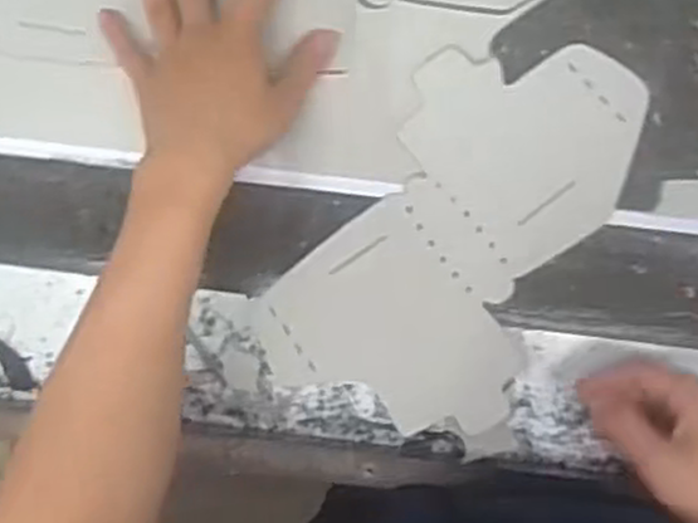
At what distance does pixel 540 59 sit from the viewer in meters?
0.60

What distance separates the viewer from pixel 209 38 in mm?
571

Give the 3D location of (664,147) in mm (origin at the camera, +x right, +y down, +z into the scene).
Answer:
(202, -73, 605)

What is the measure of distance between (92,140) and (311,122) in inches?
6.20

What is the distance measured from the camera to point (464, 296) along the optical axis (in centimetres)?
61.9

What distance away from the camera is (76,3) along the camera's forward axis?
2.099ft

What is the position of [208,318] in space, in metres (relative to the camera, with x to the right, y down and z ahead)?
(-0.097, 0.040, 0.654)

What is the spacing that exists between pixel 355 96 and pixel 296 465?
245mm

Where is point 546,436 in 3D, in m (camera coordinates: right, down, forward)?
(0.135, 0.120, 0.640)

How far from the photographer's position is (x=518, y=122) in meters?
0.60

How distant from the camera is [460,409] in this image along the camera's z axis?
0.63 m

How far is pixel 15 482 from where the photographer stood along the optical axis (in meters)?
0.44

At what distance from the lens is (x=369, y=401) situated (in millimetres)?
647

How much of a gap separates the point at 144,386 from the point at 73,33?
0.941 ft

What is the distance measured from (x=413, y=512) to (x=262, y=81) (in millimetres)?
269

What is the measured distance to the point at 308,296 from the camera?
0.63 m

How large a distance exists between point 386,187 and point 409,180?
0.01 metres

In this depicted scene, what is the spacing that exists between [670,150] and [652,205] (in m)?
0.04
